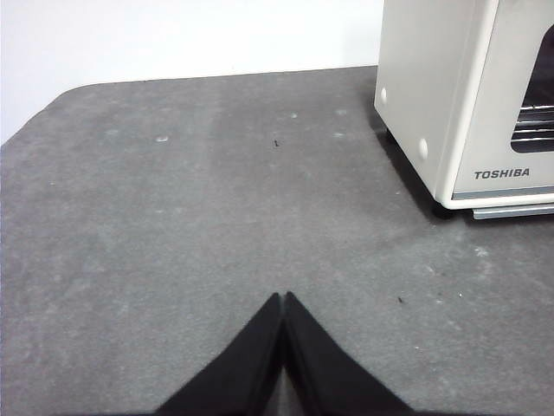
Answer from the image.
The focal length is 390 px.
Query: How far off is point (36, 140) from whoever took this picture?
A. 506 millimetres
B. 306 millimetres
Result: A. 506 millimetres
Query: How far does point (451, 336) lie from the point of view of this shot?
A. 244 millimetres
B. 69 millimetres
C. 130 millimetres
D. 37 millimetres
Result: A. 244 millimetres
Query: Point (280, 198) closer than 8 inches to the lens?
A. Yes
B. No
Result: B. No
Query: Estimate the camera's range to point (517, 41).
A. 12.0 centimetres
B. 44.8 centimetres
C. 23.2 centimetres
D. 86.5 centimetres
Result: C. 23.2 centimetres
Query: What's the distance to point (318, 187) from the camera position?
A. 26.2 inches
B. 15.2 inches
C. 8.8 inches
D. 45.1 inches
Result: B. 15.2 inches
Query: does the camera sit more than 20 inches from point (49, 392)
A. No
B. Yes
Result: A. No
